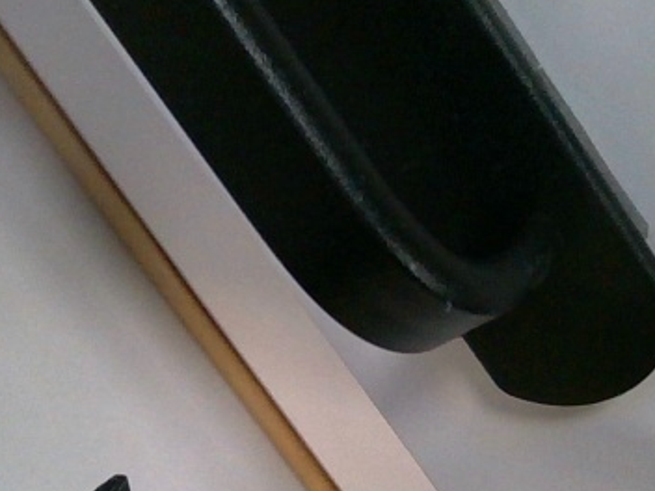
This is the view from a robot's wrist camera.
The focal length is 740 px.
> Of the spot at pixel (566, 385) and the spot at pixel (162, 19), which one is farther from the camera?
the spot at pixel (566, 385)
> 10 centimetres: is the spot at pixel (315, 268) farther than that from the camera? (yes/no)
no
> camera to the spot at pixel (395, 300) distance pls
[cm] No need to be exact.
7 centimetres
